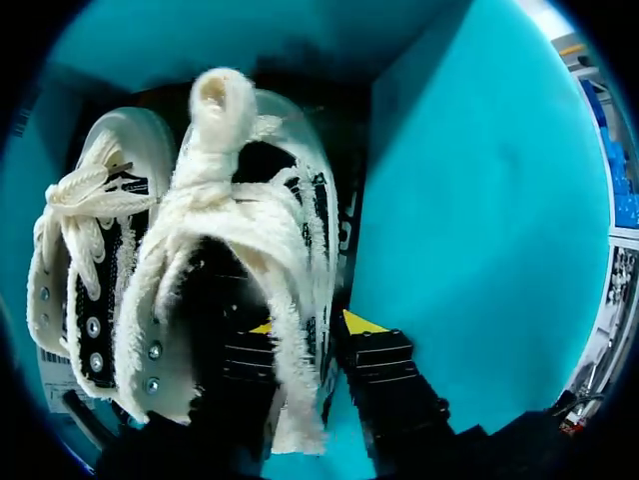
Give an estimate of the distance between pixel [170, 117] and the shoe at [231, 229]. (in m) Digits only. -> 0.146
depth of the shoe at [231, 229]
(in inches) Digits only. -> 2.7
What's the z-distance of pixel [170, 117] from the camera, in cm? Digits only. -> 12.1
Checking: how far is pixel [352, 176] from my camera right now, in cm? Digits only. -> 14.3
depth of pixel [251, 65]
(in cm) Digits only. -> 11.3
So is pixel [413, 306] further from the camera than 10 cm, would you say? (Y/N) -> N
